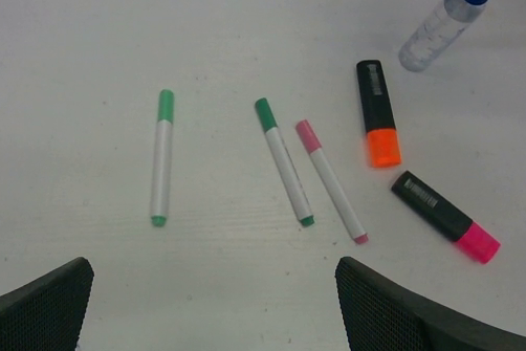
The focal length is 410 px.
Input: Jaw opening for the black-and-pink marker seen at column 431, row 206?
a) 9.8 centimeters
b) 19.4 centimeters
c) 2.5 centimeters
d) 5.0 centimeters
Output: c
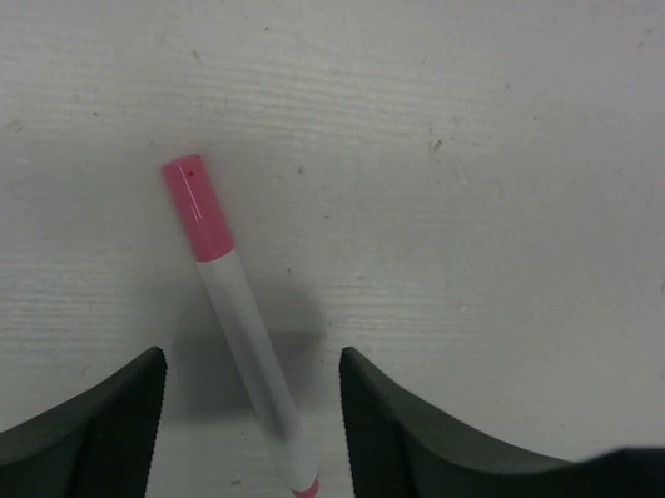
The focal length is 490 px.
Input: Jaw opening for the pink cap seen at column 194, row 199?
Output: 1.2 centimeters
